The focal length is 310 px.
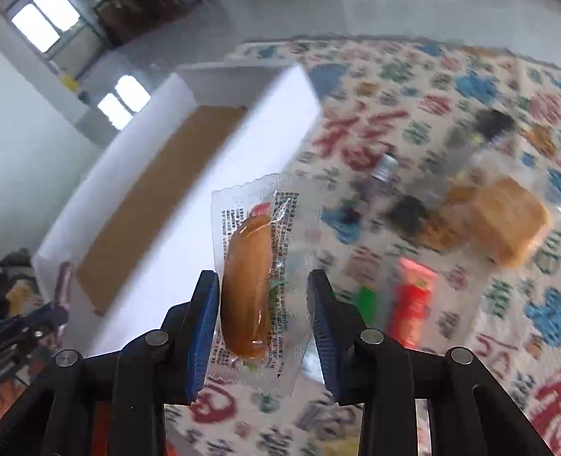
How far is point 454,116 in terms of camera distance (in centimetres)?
34.7

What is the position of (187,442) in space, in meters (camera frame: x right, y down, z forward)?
(-0.101, 0.253, 0.281)

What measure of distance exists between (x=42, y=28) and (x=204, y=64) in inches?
201.84

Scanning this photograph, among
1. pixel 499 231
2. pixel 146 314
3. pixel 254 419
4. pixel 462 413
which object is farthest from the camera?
pixel 146 314

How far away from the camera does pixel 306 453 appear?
24.0 centimetres

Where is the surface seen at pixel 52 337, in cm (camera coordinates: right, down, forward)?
(-22.9, 12.0, 23.7)

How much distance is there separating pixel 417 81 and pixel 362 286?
1.059 ft

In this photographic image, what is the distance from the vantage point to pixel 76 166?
5.773 ft

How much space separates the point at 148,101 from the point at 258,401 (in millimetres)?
531

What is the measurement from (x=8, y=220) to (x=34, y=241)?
25.8 cm

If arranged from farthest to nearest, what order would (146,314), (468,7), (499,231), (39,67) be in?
(39,67), (468,7), (146,314), (499,231)

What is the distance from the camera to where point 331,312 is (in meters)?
0.09

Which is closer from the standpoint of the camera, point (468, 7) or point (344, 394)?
point (344, 394)

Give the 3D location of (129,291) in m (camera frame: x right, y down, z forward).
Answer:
(-0.156, 0.070, 0.289)

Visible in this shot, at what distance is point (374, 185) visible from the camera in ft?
1.08

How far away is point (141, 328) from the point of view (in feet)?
1.03

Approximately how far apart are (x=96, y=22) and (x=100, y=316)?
5450mm

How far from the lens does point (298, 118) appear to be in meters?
0.40

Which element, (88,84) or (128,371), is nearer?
(128,371)

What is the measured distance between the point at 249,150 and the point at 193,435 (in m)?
0.34

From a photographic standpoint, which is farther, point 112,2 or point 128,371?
point 112,2

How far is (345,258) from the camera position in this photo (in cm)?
32.7

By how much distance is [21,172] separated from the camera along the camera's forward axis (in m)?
1.42
